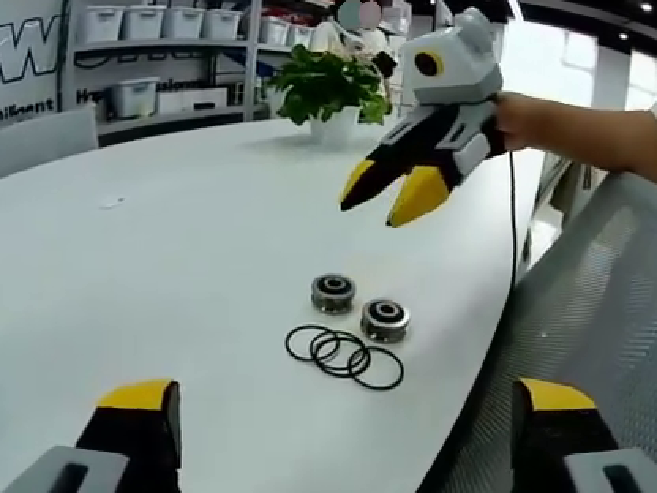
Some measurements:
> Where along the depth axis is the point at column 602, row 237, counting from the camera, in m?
approximately 0.24 m
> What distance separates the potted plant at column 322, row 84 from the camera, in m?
approximately 0.86 m
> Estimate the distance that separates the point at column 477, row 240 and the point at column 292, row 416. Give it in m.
approximately 0.37 m
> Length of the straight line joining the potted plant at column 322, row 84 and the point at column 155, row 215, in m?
approximately 0.61 m
